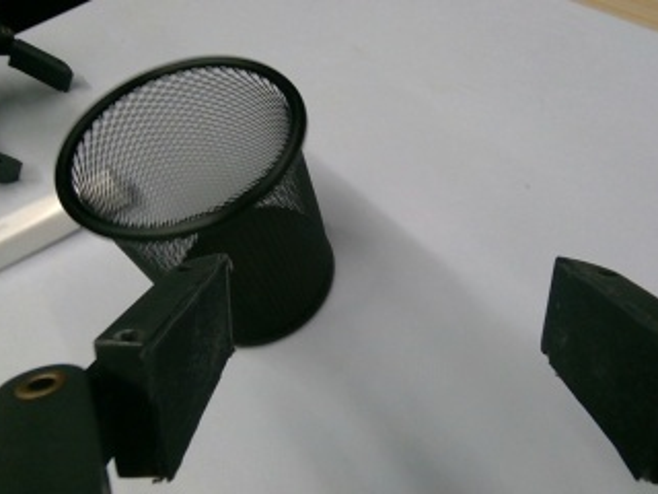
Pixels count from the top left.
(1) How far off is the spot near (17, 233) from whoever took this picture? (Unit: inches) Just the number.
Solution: 9.9
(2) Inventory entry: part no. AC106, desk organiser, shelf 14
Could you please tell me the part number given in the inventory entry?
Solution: The part number in the entry is AC106.
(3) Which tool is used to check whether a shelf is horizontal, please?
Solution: A spirit level
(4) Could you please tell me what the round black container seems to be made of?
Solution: Metal mesh
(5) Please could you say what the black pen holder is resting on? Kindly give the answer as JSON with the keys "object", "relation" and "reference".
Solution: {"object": "black pen holder", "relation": "on", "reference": "white surface"}
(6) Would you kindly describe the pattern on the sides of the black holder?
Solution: It has a fine, net-like pattern of small openings.
